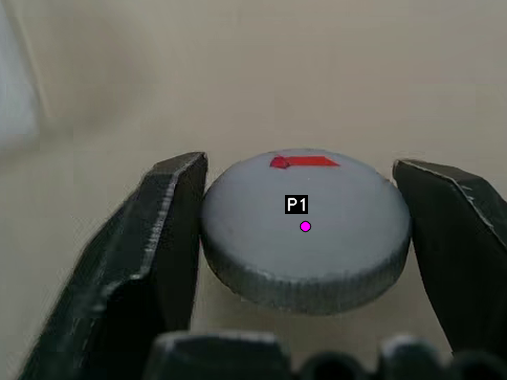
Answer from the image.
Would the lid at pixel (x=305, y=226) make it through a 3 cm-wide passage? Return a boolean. False
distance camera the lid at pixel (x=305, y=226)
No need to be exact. It's roughly 8 cm from the lens.
